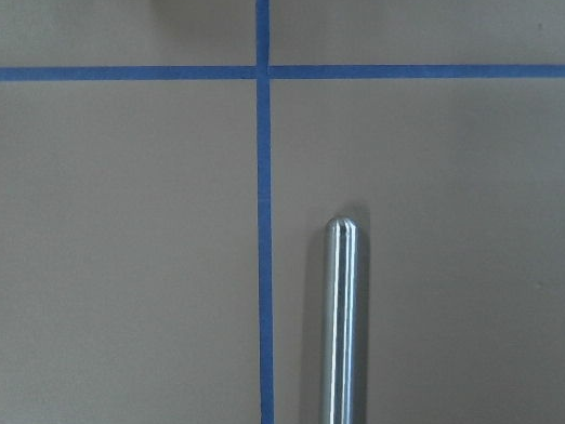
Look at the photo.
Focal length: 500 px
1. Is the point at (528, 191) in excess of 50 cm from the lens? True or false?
False
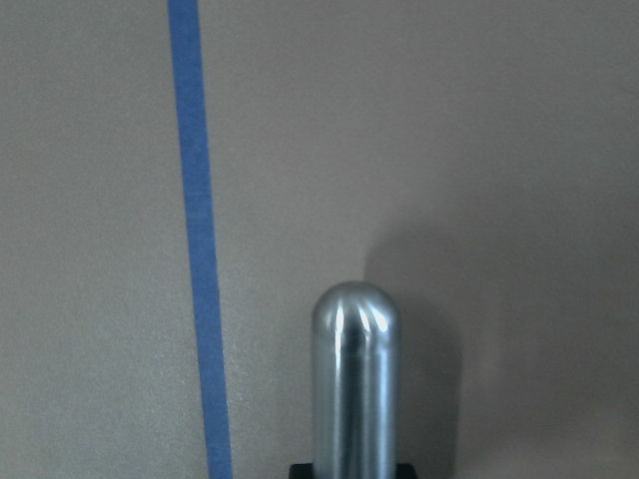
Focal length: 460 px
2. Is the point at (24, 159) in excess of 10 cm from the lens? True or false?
True
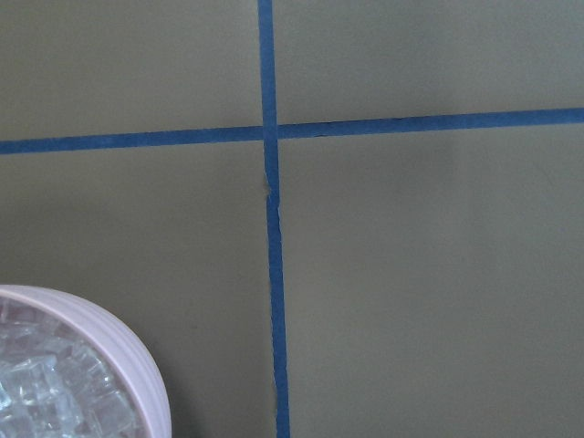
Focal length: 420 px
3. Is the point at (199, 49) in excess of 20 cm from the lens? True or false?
True
